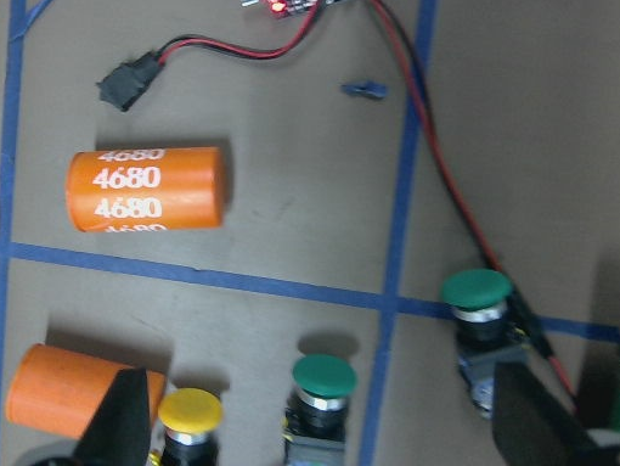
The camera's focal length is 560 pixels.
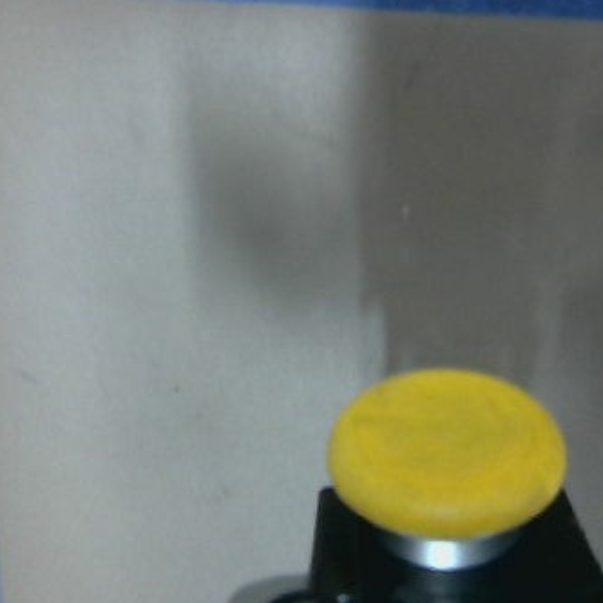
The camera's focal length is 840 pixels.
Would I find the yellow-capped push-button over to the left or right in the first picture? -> Left.
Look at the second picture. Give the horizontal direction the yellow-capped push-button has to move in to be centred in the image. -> Left.
